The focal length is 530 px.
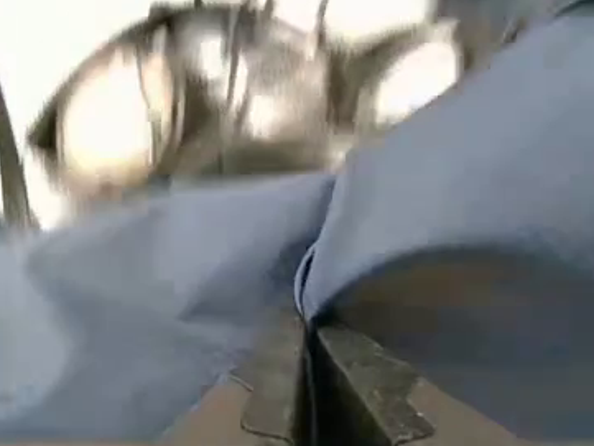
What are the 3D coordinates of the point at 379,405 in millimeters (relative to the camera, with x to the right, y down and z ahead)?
(10, 23, 66)

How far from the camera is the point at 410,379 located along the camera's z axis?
0.243 ft

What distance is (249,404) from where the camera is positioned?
0.212 feet

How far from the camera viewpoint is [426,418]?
0.063m

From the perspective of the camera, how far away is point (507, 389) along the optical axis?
0.117 m

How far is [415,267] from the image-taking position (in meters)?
0.103

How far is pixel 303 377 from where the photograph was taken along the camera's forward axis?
0.252 ft

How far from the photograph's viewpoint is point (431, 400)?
0.068 metres

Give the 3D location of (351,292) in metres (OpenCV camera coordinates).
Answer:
(0.010, 0.013, 0.100)

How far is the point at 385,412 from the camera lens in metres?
0.065

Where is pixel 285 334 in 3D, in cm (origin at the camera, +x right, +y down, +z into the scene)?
(-0.2, 1.9, 8.9)

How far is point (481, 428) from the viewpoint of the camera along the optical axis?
0.202 feet
